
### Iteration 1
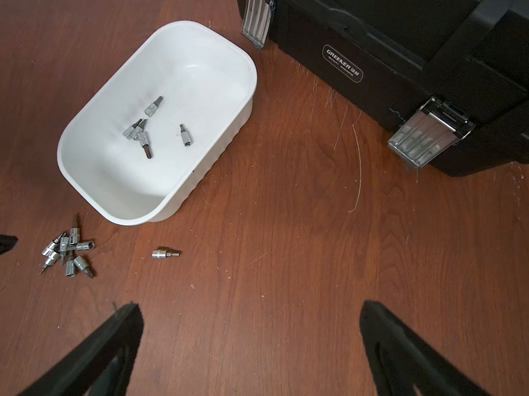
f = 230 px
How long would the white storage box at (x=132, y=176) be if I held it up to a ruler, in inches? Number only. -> 9.9
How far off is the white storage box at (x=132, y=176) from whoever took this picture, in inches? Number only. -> 12.8
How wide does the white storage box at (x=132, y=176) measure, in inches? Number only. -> 6.7

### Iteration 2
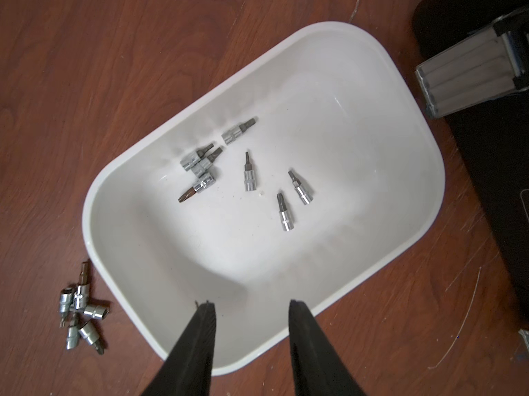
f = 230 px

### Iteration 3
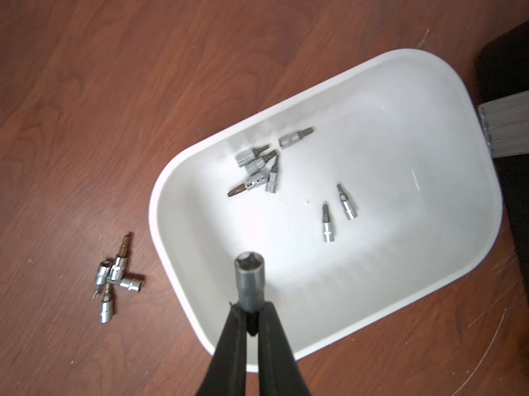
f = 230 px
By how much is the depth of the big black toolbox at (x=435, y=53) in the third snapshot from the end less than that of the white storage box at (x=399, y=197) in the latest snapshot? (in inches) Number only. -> 1.6
